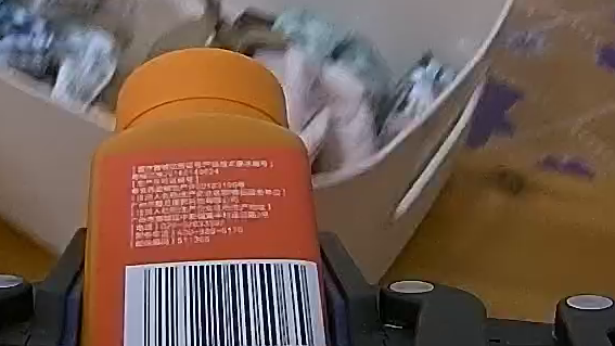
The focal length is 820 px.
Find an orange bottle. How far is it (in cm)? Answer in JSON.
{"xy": [204, 328], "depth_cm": 9.6}
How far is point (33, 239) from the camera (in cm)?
36.1
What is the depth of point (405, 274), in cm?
34.4
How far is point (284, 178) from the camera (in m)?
0.112
